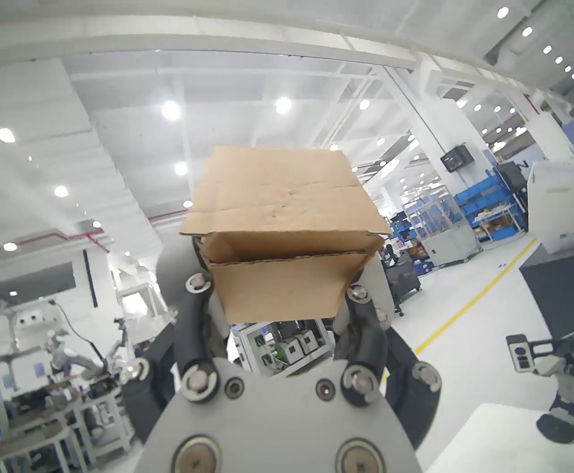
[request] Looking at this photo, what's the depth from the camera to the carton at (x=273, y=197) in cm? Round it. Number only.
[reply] 10
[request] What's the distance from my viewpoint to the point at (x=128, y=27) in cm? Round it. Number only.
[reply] 312
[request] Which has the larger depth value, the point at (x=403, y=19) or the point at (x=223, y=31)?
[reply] point at (x=403, y=19)
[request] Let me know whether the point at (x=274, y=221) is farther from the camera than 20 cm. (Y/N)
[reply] N
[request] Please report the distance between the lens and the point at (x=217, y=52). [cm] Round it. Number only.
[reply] 481
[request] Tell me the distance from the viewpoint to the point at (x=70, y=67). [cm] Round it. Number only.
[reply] 405
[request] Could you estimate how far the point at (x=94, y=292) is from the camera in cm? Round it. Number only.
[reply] 665
